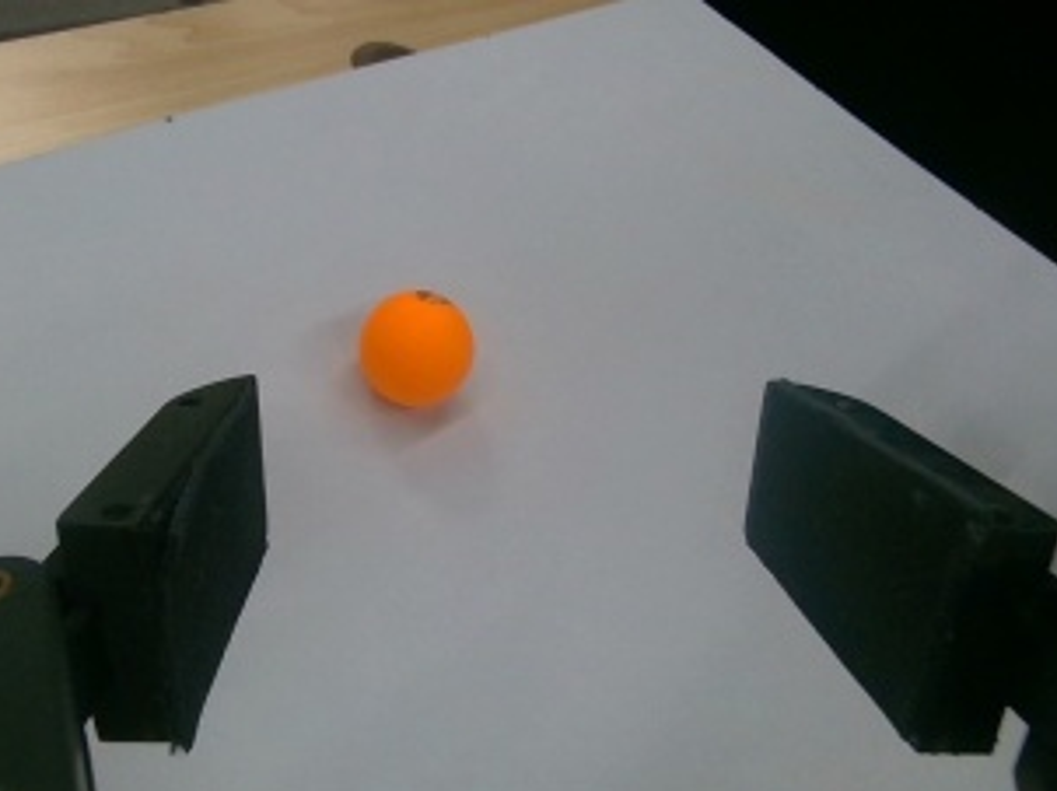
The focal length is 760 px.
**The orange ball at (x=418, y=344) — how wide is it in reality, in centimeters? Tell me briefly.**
3.8 cm, roughly.

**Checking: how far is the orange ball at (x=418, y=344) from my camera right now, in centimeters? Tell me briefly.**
That's 25.1 cm.

